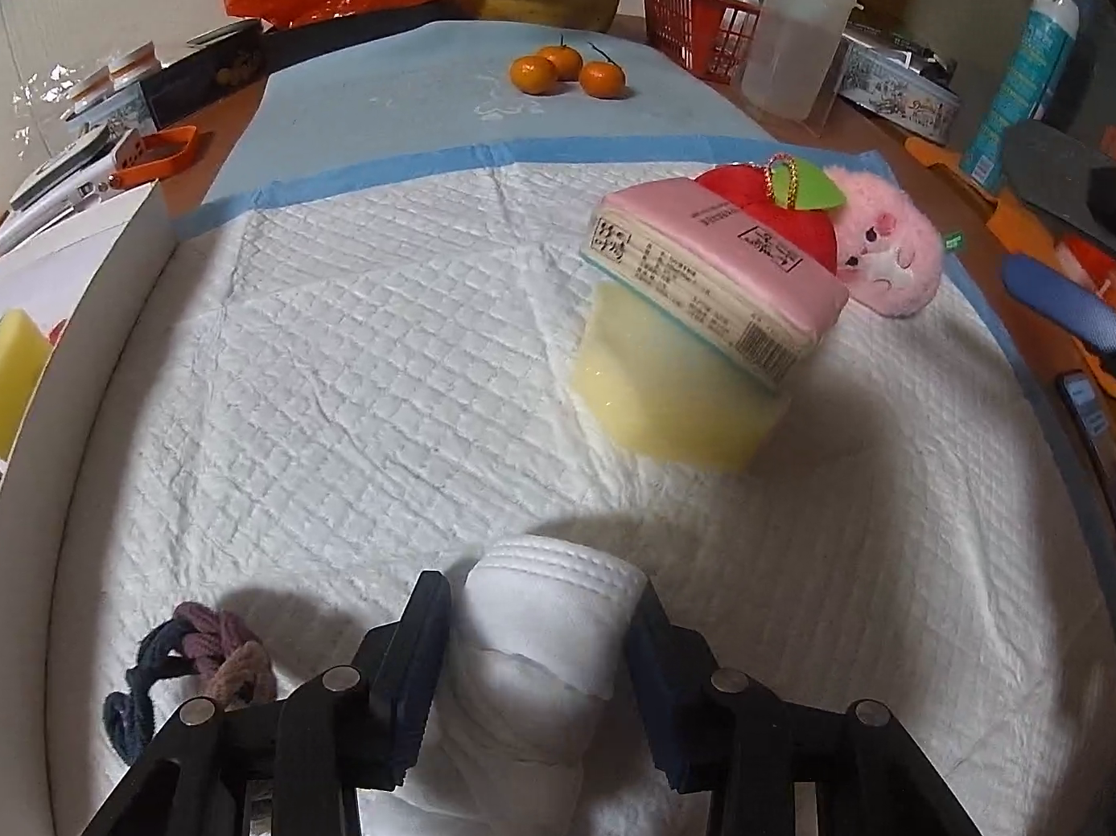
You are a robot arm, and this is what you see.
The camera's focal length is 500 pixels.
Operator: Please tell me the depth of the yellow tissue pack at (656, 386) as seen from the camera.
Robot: Estimated at 12.6 centimetres.
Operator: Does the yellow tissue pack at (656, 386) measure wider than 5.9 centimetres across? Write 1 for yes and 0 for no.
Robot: 0
